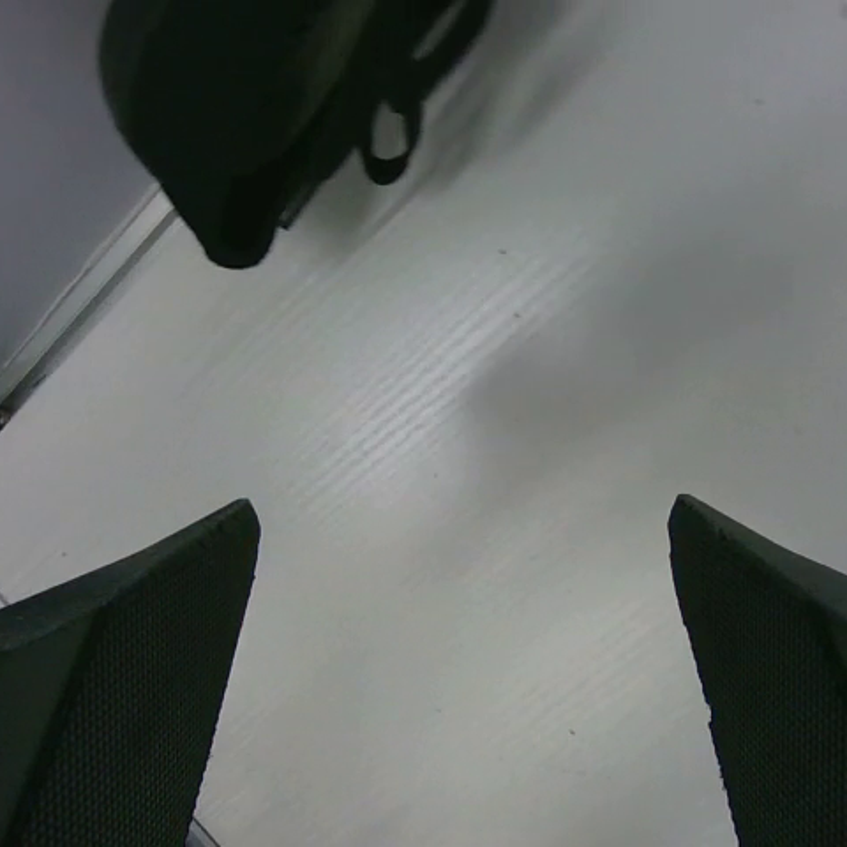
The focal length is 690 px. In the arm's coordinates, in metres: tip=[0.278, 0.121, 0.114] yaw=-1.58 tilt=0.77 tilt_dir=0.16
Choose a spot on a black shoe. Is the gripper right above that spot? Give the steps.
Black shoe: at (240, 97)
Going straight down, the gripper lands at: (507, 443)
Offset right in the image ≈ -0.061 m
Offset up in the image ≈ 0.100 m
Image right, in the arm's axes = (cos(yaw), sin(yaw)) = (cos(-1.58), sin(-1.58)) = (-0.009, -1.000)
Image up, in the arm's axes = (-sin(yaw), cos(yaw)) = (1.000, -0.009)
Move = offset right × image right + offset up × image up = -0.061 × (-0.009, -1.000) + 0.100 × (1.000, -0.009) = (0.101, 0.060) m
Target = tip + move = (0.278, 0.121) + (0.101, 0.060) = (0.379, 0.181) m
Distance to move = √(0.101² + 0.060²) = 0.117 m
Lined up (within 0.02 m)? 0.117 ≥ 0.02, so no
